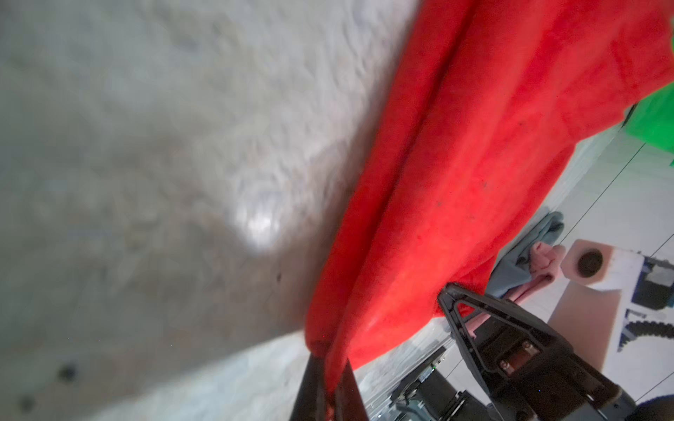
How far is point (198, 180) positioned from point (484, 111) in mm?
72

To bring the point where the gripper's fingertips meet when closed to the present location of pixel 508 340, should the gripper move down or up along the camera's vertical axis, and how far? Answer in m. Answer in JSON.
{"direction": "down", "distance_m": 0.038}

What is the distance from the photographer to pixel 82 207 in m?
0.036

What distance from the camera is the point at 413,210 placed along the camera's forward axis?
0.237 feet

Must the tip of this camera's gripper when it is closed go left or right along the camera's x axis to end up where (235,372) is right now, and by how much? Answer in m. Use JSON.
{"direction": "left", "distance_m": 0.032}

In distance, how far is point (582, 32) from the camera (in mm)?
79

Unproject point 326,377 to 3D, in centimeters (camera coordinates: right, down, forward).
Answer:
(-0.1, 4.6, 7.4)

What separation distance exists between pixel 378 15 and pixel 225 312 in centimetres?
7.6

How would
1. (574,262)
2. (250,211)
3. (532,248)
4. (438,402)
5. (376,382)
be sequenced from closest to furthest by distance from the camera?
1. (250,211)
2. (574,262)
3. (376,382)
4. (532,248)
5. (438,402)

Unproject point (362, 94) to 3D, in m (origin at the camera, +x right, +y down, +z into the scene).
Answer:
(0.008, -0.027, 0.054)

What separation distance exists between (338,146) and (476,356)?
0.214m

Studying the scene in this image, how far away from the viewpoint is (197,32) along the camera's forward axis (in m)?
0.034

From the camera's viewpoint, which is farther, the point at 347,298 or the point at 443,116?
the point at 347,298

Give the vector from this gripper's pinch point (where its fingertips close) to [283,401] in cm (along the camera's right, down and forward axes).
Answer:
(-2.3, 3.9, 3.3)

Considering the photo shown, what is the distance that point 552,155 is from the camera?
0.485 feet

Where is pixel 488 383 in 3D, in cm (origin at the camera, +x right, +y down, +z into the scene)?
(12.6, 11.9, 18.5)

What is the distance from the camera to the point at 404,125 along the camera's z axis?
61 mm

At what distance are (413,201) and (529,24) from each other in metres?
0.046

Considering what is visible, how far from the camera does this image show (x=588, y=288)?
19.4 centimetres

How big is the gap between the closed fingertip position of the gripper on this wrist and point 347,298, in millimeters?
26

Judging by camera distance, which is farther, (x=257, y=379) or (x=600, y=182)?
(x=600, y=182)

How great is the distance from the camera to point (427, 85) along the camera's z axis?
58 mm

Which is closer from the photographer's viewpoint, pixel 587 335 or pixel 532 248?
pixel 587 335

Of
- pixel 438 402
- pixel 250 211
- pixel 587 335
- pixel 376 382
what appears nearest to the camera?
pixel 250 211

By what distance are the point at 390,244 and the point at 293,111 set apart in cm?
4.9

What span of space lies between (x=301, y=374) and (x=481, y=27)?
14.4 cm

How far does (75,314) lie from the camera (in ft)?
0.140
